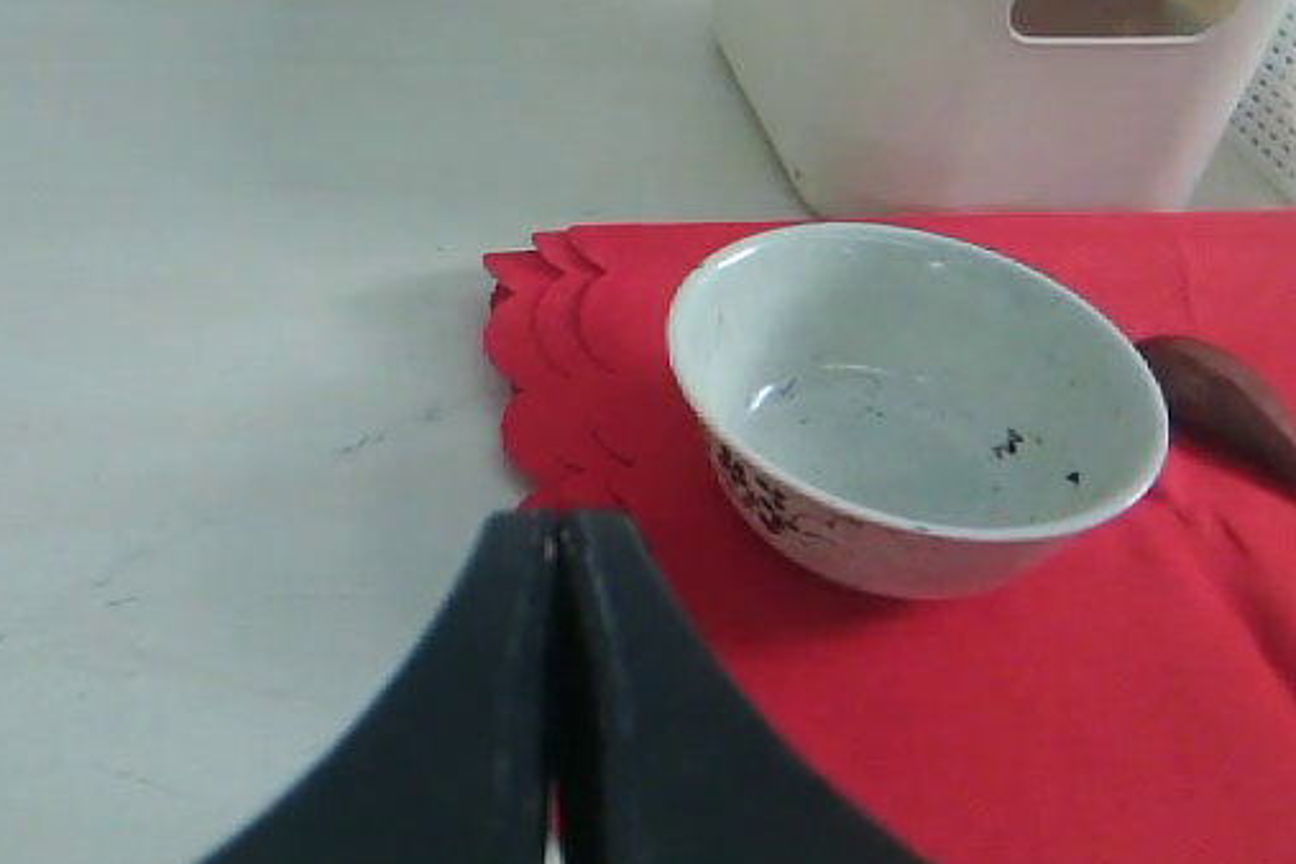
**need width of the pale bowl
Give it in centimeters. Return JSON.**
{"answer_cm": 11.0}

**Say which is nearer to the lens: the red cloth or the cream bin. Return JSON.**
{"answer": "red cloth"}

